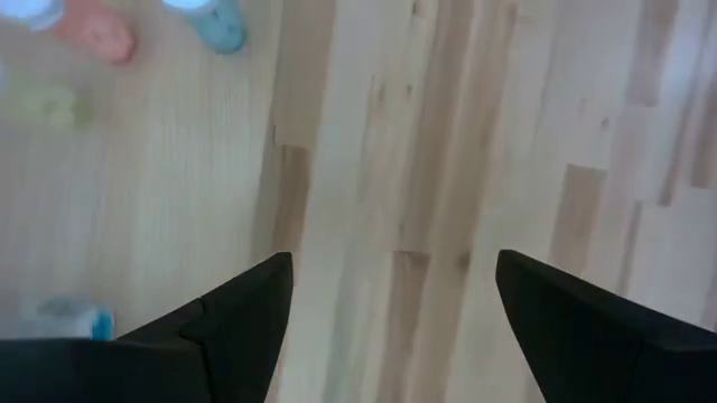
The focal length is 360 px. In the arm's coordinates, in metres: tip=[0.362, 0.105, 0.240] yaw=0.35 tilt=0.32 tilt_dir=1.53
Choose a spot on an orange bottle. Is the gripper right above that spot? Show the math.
Orange bottle: pixel (81, 21)
Spot straight below the gripper: (341, 211)
Error right in the picture ~ -0.128 m
Error up in the picture ~ 0.100 m
Picture right, in the arm's axes = (cos(yaw), sin(yaw)) = (cos(0.35), sin(0.35)) = (0.939, 0.343)
Picture up, in the arm's axes = (-sin(yaw), cos(yaw)) = (-0.343, 0.939)
Move = error right * picture right + error up * picture up = -0.128 * (0.939, 0.343) + 0.100 * (-0.343, 0.939) = (-0.154, 0.050) m
New position = tip + move = (0.362, 0.105) + (-0.154, 0.050) = (0.208, 0.155) m
Distance to move = sqrt((-0.154)**2 + 0.050**2) = 0.162 m
Lined up (within 0.02 m)? 0.162 >= 0.02, so no
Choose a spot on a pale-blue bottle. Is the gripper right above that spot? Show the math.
Pale-blue bottle: pixel (215, 17)
Spot straight below the gripper: (341, 211)
Error right in the picture ~ -0.067 m
Error up in the picture ~ 0.098 m
Picture right, in the arm's axes = (cos(yaw), sin(yaw)) = (cos(0.35), sin(0.35)) = (0.939, 0.343)
Picture up, in the arm's axes = (-sin(yaw), cos(yaw)) = (-0.343, 0.939)
Move = error right * picture right + error up * picture up = -0.067 * (0.939, 0.343) + 0.098 * (-0.343, 0.939) = (-0.097, 0.069) m
New position = tip + move = (0.362, 0.105) + (-0.097, 0.069) = (0.265, 0.174) m
Distance to move = sqrt((-0.097)**2 + 0.069**2) = 0.119 m
Lined up (within 0.02 m)? 0.119 >= 0.02, so no
